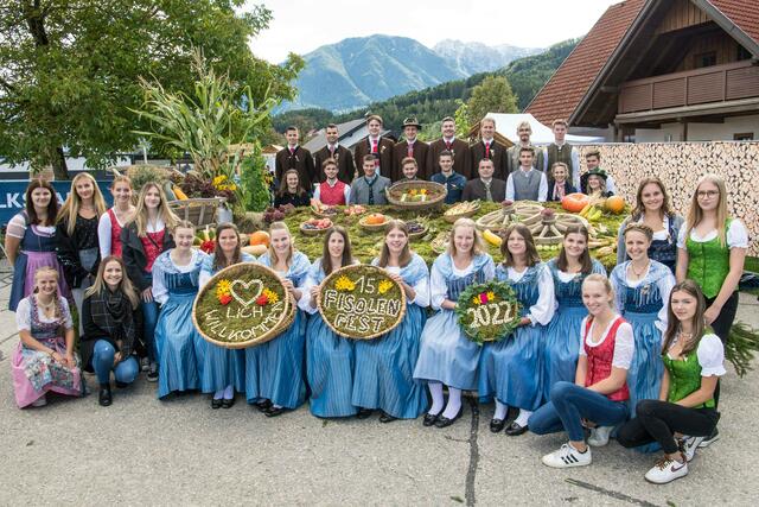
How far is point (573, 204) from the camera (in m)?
6.795
